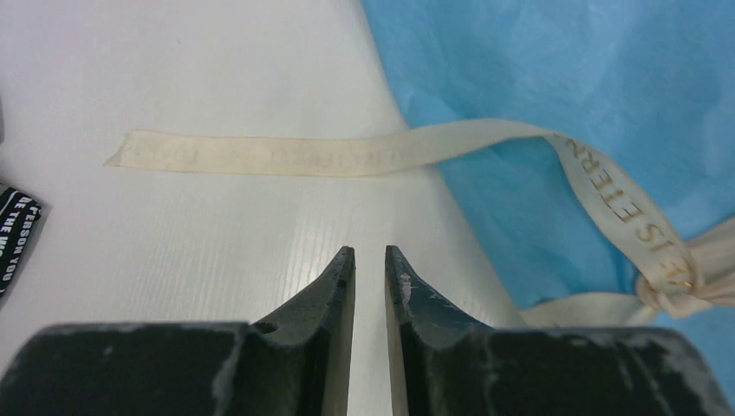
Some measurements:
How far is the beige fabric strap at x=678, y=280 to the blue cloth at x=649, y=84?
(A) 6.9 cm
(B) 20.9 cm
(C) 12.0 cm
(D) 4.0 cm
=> C
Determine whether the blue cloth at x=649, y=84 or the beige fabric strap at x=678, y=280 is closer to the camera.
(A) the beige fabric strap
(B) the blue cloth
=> A
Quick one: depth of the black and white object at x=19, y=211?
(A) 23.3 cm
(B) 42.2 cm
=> A
